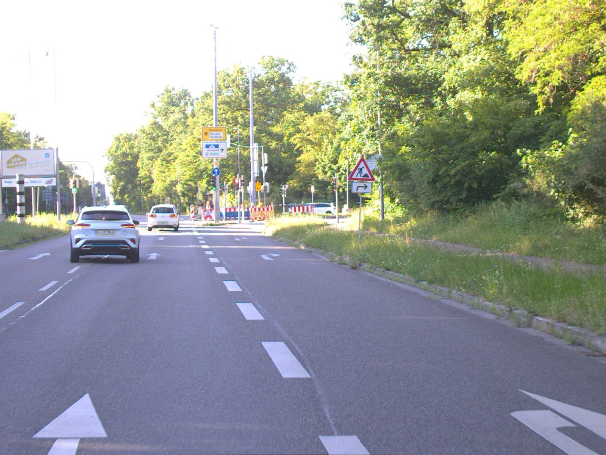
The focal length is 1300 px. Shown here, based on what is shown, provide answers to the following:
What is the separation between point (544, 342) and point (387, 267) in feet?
50.7

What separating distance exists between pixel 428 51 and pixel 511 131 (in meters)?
14.4

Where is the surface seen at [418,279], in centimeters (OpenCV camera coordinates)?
(230, 102, 2585)

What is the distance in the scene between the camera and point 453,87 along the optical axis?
2319 inches

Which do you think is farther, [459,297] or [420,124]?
[420,124]

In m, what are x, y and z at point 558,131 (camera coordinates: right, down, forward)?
(9.74, -3.64, 49.67)

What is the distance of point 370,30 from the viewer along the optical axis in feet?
204

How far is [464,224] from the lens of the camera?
5018 centimetres

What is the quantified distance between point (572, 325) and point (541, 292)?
1.96m

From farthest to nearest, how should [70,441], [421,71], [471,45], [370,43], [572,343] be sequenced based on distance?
[370,43]
[421,71]
[471,45]
[572,343]
[70,441]

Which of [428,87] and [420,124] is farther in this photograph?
[428,87]

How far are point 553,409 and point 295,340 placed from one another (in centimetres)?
538

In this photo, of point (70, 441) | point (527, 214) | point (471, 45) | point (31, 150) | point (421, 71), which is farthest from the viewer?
point (31, 150)

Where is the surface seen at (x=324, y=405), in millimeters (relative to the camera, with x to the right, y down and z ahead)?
(170, 1375, 10094)

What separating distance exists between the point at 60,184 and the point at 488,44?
29.1 metres

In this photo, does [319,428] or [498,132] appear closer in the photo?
[319,428]

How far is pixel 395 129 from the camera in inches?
2451

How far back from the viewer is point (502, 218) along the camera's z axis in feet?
138

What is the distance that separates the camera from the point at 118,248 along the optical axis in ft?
109

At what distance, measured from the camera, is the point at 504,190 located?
5063 cm

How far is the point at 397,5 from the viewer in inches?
2379

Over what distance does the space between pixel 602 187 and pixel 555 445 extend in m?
23.4

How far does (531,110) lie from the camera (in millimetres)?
52586
